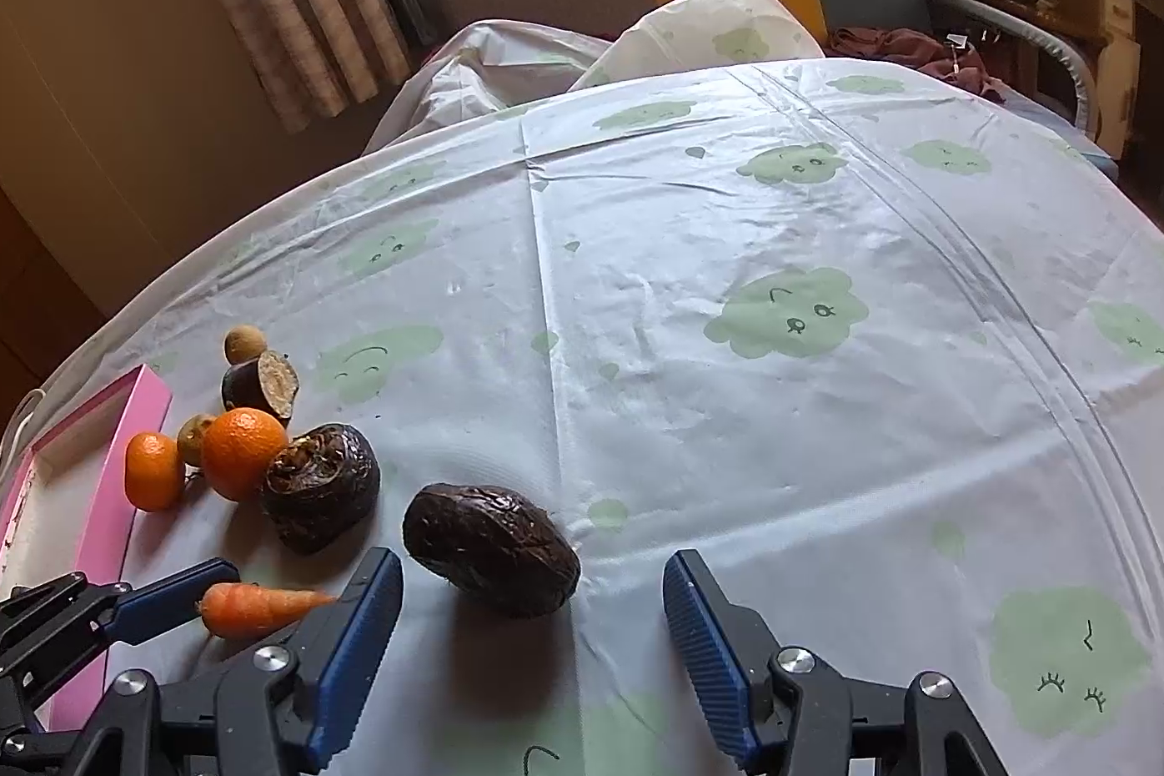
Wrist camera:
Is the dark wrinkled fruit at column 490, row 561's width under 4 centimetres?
yep
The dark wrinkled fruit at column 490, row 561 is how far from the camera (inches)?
4.5 inches
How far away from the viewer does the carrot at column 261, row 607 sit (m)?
0.142 metres
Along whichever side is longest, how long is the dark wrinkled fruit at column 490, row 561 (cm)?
4.5 centimetres
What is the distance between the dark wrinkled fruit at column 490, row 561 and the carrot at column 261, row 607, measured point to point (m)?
0.088 metres
